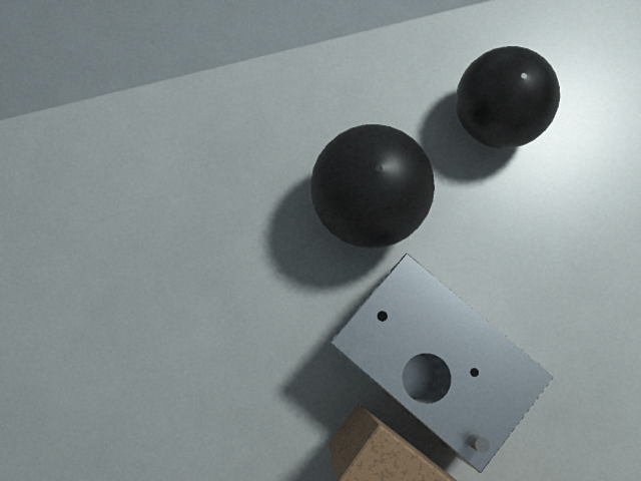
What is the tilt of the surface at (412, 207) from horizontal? 48°
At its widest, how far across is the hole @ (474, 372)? 0.4 cm
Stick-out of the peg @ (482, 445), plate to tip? 1.3 cm
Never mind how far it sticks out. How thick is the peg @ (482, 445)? 0.7 cm
